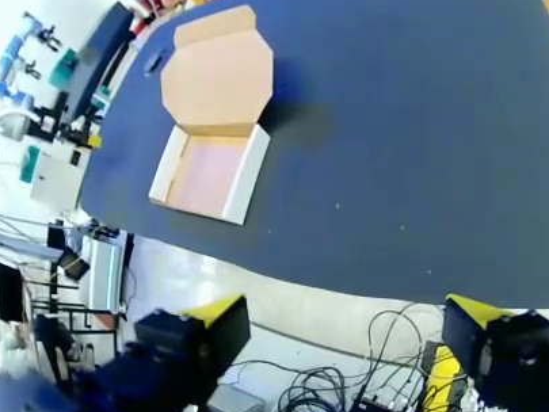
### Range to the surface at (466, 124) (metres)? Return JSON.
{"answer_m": 0.293}

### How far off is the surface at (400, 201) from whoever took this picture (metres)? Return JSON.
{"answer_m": 0.316}

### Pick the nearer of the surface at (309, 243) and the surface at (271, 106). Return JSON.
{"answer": "surface at (309, 243)"}

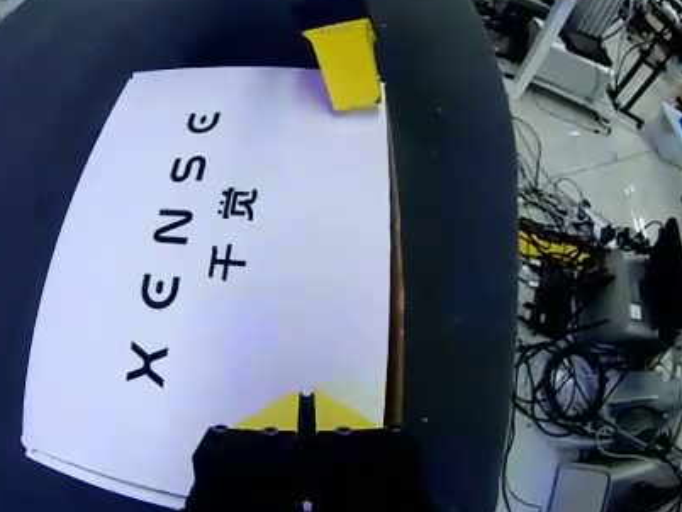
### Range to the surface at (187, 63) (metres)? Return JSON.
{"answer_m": 0.213}

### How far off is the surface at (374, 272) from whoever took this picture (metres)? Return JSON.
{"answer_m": 0.124}

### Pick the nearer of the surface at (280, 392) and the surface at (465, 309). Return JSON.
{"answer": "surface at (280, 392)"}

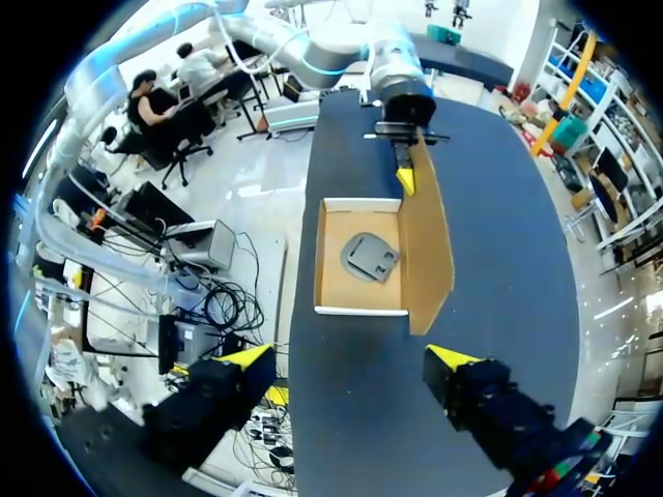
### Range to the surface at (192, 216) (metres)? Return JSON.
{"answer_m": 1.378}

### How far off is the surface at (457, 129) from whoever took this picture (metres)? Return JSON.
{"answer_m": 0.489}

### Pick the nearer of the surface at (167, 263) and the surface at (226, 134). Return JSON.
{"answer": "surface at (167, 263)"}

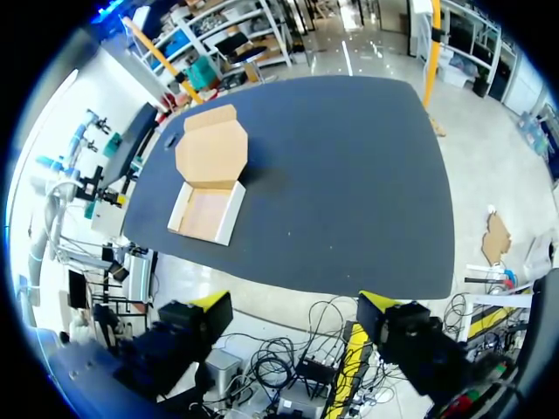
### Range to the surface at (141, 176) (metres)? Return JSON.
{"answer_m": 0.654}

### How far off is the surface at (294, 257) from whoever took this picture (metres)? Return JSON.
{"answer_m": 0.345}

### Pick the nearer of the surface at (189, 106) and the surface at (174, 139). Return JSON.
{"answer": "surface at (174, 139)"}

